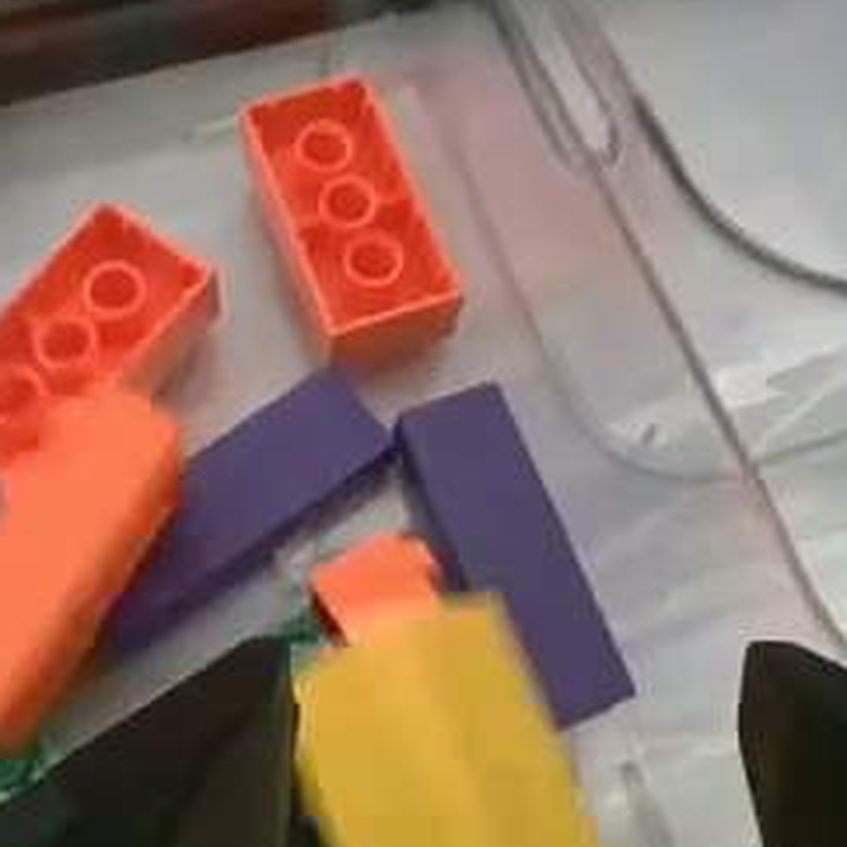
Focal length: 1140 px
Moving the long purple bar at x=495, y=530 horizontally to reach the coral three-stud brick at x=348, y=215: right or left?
left
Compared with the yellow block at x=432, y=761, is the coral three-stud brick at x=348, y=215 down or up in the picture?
up
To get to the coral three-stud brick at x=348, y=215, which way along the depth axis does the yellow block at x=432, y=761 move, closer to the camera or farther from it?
farther
